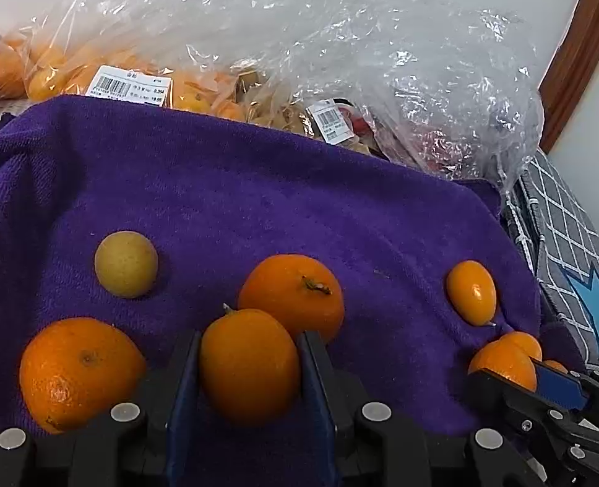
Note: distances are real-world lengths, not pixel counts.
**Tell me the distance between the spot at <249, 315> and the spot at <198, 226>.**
9 centimeters

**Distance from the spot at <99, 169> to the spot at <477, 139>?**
32 centimeters

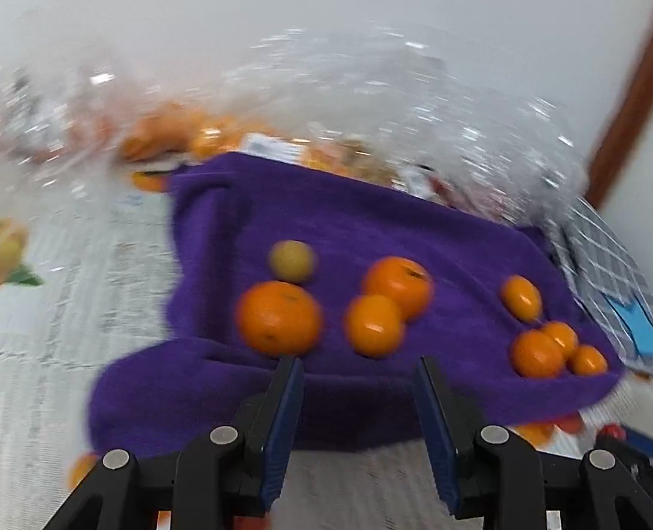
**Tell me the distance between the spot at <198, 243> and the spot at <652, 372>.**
48 centimeters

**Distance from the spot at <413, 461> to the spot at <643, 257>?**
68 centimeters

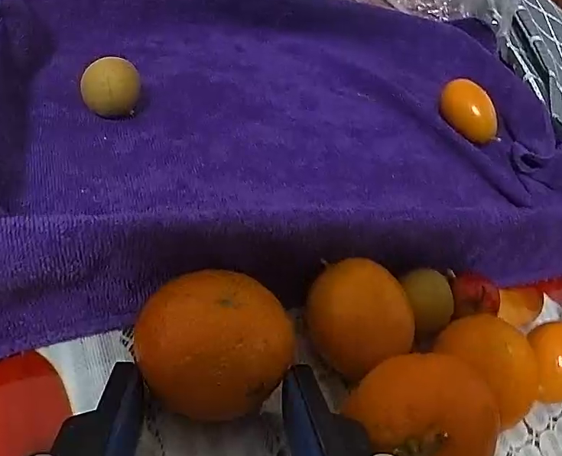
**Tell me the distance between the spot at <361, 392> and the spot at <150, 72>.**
19 centimeters

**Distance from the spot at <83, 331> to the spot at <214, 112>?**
13 centimeters

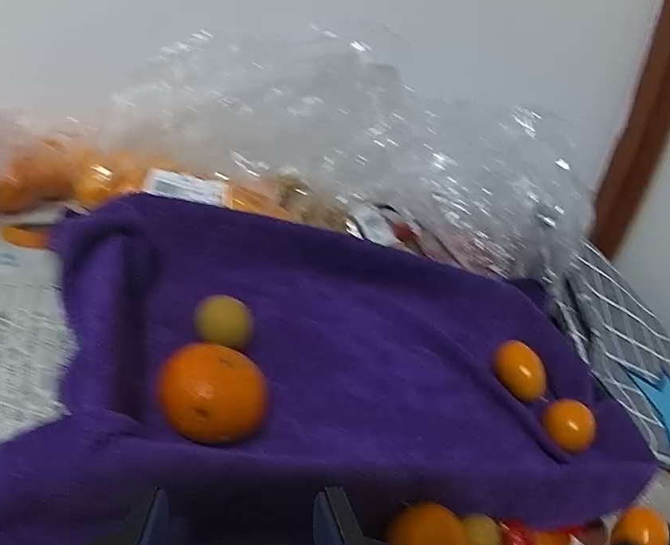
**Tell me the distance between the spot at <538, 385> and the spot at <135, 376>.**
25 centimeters

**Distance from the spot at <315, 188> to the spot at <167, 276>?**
17 centimeters

